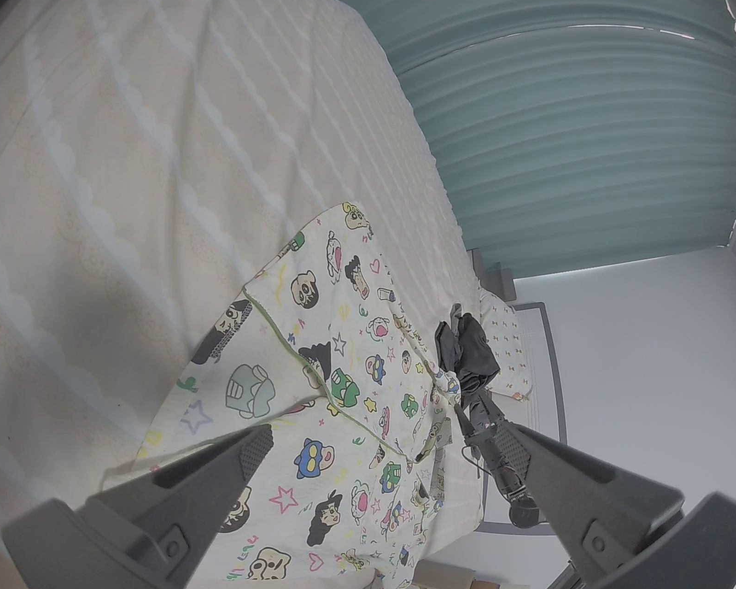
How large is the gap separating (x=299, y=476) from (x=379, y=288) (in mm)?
281

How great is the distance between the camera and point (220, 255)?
178 mm

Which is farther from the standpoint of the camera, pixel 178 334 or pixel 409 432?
pixel 409 432

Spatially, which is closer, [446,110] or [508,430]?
[508,430]

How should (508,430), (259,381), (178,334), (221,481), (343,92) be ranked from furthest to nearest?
(343,92)
(259,381)
(178,334)
(508,430)
(221,481)

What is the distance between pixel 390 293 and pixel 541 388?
4.378 ft

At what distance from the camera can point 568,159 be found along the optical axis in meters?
1.00

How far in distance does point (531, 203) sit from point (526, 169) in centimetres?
24.2

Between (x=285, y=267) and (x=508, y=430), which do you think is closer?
(x=508, y=430)

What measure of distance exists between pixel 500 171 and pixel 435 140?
1.416 feet

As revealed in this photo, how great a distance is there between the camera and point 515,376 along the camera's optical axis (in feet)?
3.85

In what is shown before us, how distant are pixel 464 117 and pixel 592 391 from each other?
170.0cm

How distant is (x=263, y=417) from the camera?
0.18m

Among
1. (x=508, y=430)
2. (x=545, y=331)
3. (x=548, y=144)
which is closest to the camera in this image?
(x=508, y=430)

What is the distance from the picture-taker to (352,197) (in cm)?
36.8

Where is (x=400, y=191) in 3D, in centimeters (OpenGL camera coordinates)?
(7.9, 25.5, -56.5)

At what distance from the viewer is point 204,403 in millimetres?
138

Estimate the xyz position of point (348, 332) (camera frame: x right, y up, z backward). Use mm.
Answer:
(-25, -49, -307)

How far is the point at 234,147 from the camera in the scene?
0.20m

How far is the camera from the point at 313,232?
0.27 meters

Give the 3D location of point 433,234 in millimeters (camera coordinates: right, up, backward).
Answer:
(208, 194, -737)

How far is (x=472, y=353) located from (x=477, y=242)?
127.7 cm

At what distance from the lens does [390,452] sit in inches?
12.52
